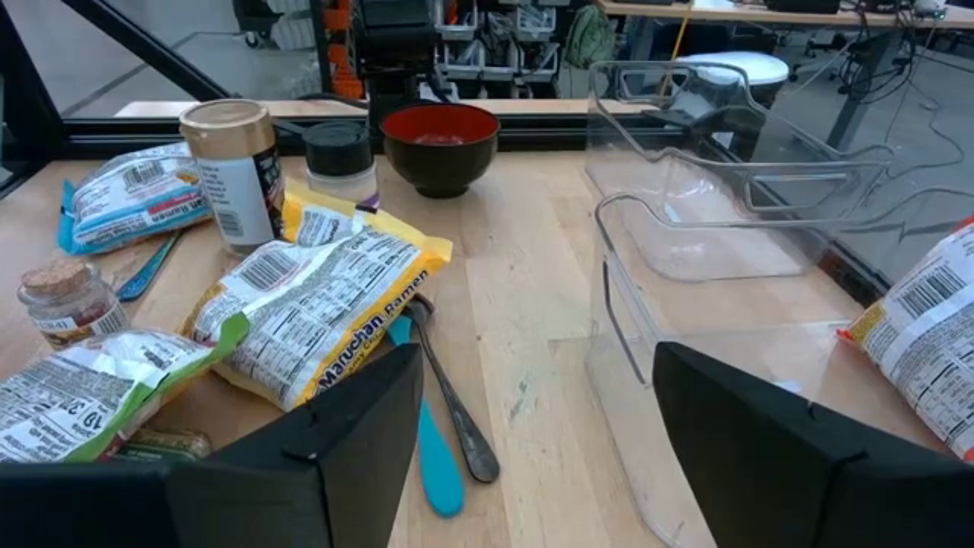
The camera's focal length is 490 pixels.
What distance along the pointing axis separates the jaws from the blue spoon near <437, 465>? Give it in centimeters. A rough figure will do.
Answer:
11
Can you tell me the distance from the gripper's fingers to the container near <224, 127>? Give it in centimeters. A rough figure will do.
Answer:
32
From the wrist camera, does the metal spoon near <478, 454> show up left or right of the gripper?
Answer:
left
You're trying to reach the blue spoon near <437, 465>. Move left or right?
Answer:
left
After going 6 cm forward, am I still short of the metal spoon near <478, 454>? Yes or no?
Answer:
Yes
